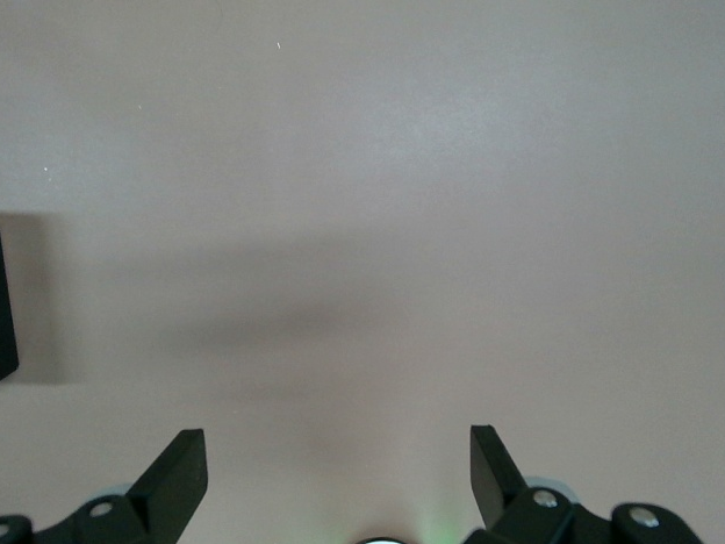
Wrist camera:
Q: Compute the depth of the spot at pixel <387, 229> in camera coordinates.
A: Approximately 61.1 cm.
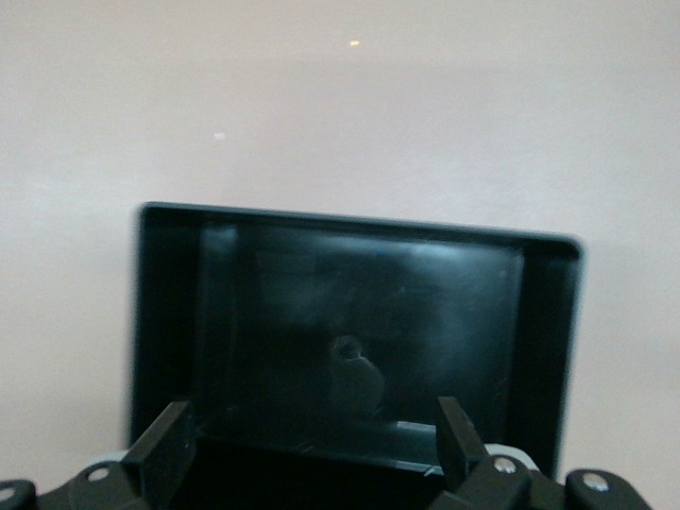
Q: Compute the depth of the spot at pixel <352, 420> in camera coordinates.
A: Approximately 39.1 cm.
